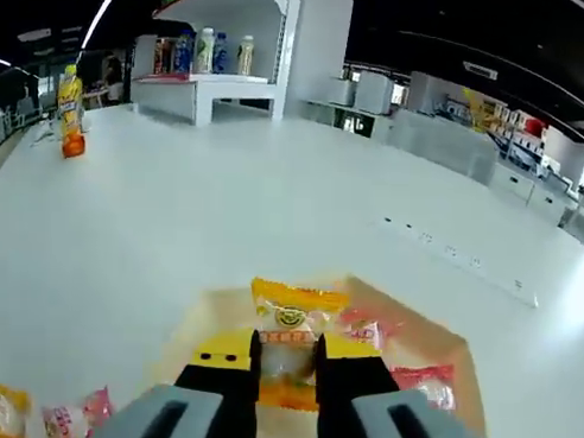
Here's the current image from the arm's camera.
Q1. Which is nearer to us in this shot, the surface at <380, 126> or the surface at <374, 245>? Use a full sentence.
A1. Of the surface at <380, 126> and the surface at <374, 245>, the lower depth value goes to the surface at <374, 245>.

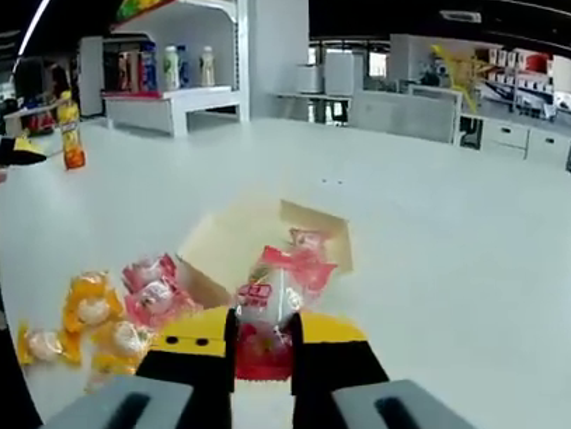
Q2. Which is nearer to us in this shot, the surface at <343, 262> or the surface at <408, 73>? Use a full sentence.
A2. Of the surface at <343, 262> and the surface at <408, 73>, the lower depth value goes to the surface at <343, 262>.

